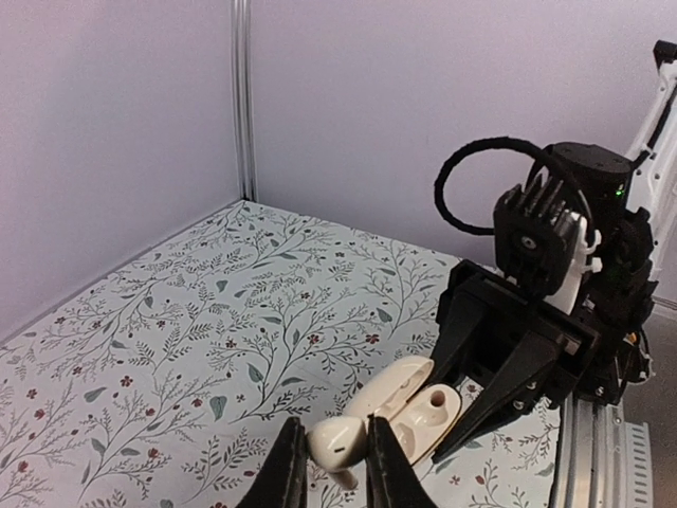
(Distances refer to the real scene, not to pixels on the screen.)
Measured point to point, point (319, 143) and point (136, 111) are 373 millimetres apart.
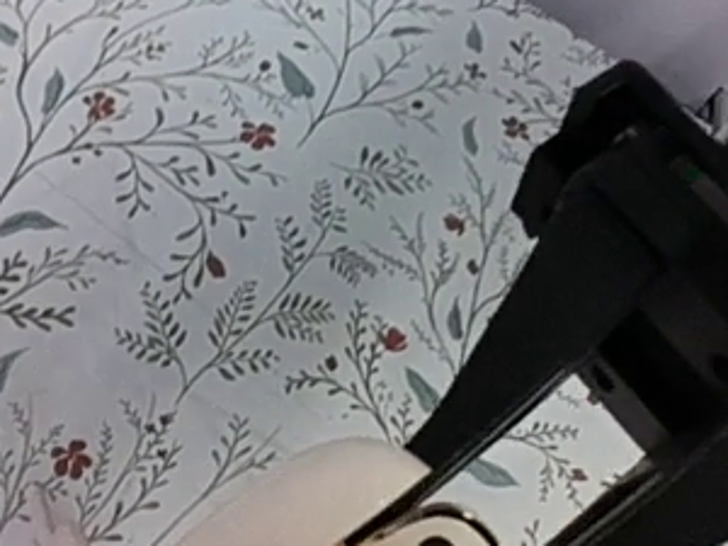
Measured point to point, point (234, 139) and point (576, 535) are 282 millimetres apart.
